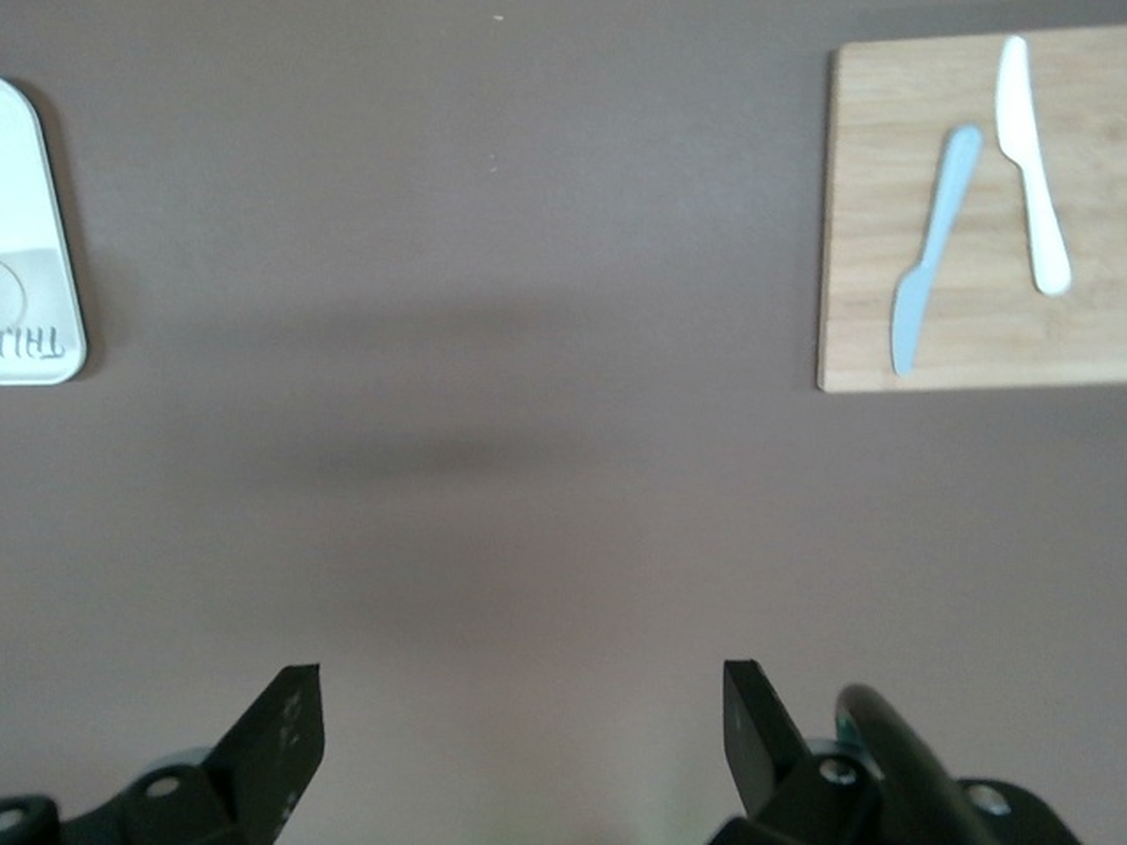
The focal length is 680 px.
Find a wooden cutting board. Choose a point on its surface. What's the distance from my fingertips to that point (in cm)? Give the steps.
Where the fingertips would meet: pixel (522, 673), depth ≈ 16.4 cm
Wooden cutting board: pixel (992, 333), depth ≈ 49.7 cm
Forward = object depth - fingertip depth = 49.7 - 16.4 = 33.3 cm
Right of the fingertips ≈ 32.3 cm
Down from the fingertips ≈ -12.7 cm
Distance = √(forward² + right² + down²) = √(33.3² + 32.3² + (-12.7)²) = 48.1 cm
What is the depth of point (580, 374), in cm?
52.6
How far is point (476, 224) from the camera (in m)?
0.50
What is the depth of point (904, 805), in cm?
9.8
